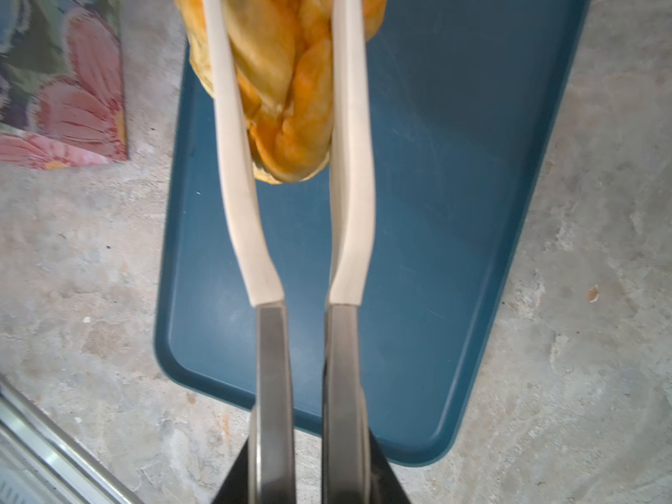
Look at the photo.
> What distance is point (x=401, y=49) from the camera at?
21.7cm.
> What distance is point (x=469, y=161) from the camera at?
21.7cm.
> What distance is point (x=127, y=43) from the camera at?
24.7cm.
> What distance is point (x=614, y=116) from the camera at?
21.2cm.
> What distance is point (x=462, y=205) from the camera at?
21.9cm.
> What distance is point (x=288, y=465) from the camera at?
5.9cm.
